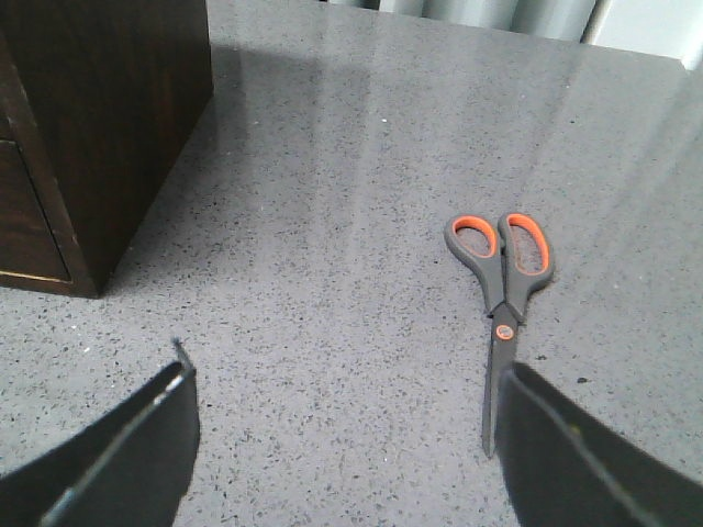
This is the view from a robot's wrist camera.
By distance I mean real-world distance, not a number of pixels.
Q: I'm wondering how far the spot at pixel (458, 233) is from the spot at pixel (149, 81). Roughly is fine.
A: about 0.24 m
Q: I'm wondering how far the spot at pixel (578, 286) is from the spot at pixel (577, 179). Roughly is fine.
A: about 0.13 m
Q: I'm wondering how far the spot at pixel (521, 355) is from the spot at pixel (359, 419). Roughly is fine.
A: about 0.11 m
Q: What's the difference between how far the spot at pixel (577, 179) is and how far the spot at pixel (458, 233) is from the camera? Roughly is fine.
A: about 0.06 m
